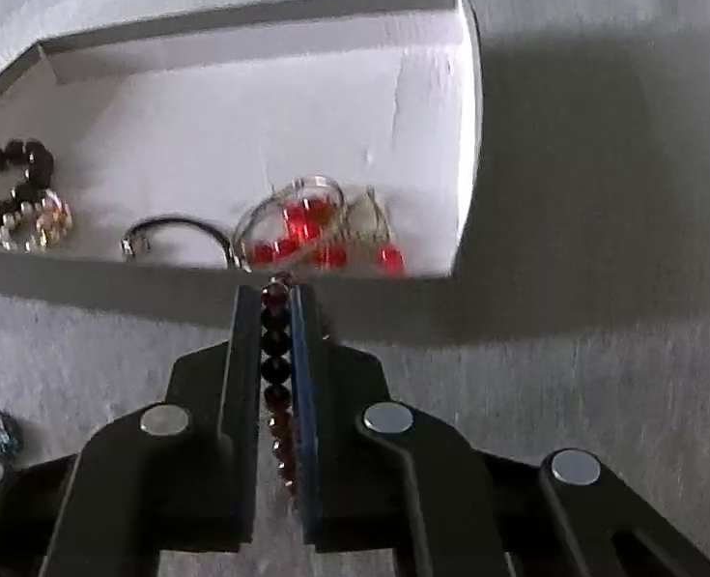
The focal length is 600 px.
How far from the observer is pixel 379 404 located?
0.083m

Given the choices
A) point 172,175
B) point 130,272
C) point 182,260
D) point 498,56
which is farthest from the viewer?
point 498,56

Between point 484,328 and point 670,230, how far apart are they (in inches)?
3.34

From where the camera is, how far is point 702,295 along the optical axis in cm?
18.6

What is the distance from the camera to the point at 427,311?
7.17 inches

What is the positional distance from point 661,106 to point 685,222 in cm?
7.7

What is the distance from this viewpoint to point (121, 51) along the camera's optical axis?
341 millimetres

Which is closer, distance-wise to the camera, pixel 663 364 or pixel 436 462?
pixel 436 462

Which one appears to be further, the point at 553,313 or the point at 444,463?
the point at 553,313

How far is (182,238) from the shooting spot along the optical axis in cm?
24.7

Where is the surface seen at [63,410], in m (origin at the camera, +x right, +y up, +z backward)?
(-0.104, -0.049, -0.198)

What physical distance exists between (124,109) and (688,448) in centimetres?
33.1

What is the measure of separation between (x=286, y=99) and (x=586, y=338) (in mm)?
198

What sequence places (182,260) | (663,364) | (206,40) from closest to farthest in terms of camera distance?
1. (663,364)
2. (182,260)
3. (206,40)

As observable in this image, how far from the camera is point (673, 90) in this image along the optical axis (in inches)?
10.08

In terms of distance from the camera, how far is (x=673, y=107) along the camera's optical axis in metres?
0.248

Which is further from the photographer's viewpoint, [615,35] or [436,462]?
[615,35]

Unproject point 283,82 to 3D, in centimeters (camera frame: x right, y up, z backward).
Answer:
(-3.8, 11.2, -31.1)

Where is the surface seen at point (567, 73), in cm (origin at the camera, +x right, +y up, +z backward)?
(11.3, 10.5, -28.0)

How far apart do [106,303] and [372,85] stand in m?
0.171

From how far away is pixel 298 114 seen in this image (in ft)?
0.948

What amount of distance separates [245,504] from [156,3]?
1.571 ft

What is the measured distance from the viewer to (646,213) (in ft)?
0.702
